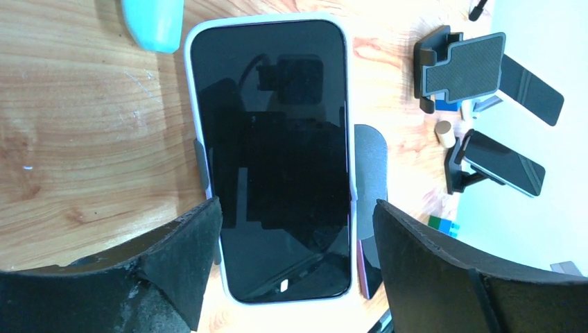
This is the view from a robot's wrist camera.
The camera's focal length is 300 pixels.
Q1. How far apart sideways are the gripper tips and the phone at (266, 60), and in what direction?
A1. 14 mm left.

Q2. How far must the jaws travel forward to reach the level of the phone at (266, 60)?
A2. 43 mm.

